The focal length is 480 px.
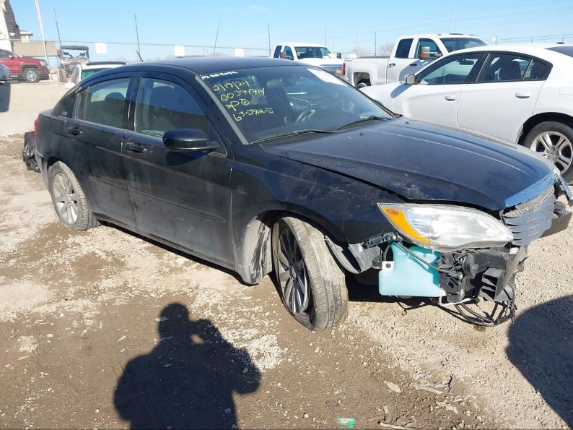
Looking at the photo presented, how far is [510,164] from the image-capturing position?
9.62 feet

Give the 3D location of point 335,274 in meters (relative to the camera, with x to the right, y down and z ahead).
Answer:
(0.30, 0.37, 2.95)

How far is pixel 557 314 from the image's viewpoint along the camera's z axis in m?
3.27

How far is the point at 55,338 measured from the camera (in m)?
3.32

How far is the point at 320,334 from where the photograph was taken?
10.5ft

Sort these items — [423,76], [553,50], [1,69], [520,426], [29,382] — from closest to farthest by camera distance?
[520,426] < [29,382] < [553,50] < [423,76] < [1,69]

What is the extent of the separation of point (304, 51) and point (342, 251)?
58.4 ft

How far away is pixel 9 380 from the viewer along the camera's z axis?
9.53 ft

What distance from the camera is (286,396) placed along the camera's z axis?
2671mm

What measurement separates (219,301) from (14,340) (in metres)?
1.41

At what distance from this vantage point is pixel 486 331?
3.15 metres

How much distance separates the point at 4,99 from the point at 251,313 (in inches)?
668

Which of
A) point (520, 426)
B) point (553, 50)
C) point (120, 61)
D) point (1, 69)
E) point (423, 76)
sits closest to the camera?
point (520, 426)

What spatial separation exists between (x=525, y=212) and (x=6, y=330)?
11.5ft

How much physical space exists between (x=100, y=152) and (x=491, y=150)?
10.4 ft

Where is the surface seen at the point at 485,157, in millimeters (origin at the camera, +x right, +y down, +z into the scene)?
(1241, -360, 2989)

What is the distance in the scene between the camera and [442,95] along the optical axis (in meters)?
6.87

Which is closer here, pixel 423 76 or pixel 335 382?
pixel 335 382

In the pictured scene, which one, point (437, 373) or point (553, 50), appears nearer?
point (437, 373)

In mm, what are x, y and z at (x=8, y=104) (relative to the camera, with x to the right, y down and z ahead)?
(-9118, -3621, 15942)

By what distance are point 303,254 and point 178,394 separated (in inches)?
42.4

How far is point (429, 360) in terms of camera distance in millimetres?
2911

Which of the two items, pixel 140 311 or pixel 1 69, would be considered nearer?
pixel 140 311
